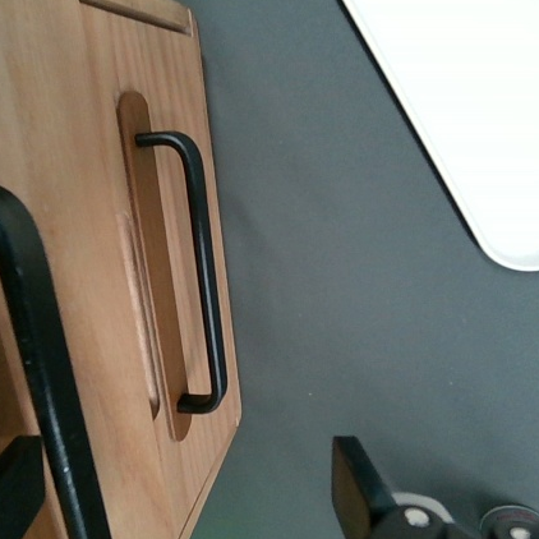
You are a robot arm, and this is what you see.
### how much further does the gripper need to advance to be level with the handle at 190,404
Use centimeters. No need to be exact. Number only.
15

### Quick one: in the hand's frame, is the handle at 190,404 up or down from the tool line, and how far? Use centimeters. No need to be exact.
down: 5

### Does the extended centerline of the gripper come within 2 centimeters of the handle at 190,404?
No

